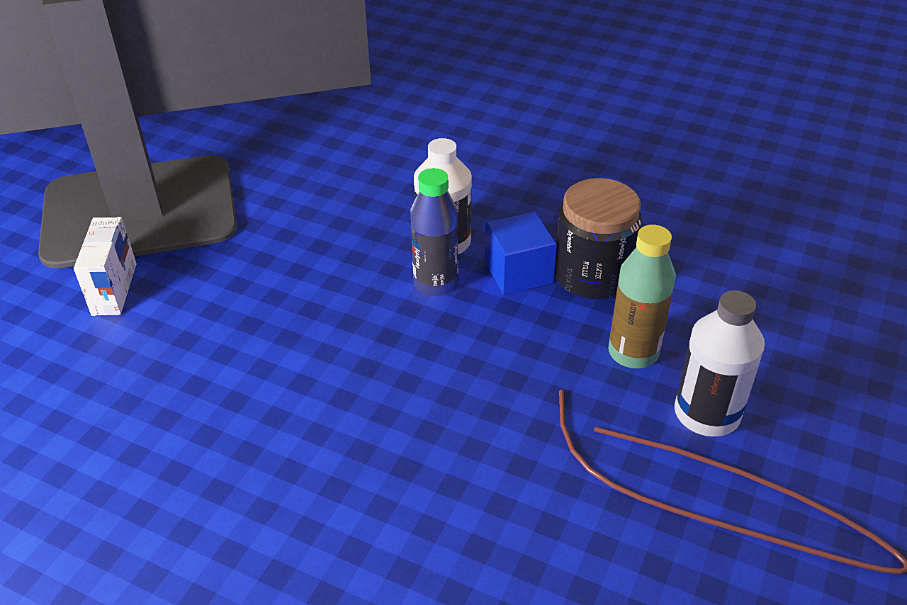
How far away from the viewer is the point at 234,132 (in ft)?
4.092

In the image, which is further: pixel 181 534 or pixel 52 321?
pixel 52 321

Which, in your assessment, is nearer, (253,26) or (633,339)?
(633,339)

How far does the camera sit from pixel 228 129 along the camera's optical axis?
49.30 inches

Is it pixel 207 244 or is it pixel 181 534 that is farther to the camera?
pixel 207 244

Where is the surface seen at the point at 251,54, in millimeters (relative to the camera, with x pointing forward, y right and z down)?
(1022, -218, -269)

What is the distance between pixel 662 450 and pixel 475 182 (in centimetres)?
44.4

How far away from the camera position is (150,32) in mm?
978

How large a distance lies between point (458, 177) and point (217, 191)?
317mm

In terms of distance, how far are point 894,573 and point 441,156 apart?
0.570 m

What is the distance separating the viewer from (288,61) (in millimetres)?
1038

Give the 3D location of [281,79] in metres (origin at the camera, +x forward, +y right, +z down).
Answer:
(1.051, -0.191, -0.248)

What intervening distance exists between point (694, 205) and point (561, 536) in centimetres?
49.5

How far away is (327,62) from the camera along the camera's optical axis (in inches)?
41.37

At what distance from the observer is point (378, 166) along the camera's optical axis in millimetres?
1190

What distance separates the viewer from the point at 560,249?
99.1 cm

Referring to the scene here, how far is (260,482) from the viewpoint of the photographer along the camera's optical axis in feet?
2.764

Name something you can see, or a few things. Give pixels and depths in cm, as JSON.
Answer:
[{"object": "bottle", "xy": [643, 300], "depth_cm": 87.5}, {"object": "monitor", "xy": [155, 74], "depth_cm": 101.0}]
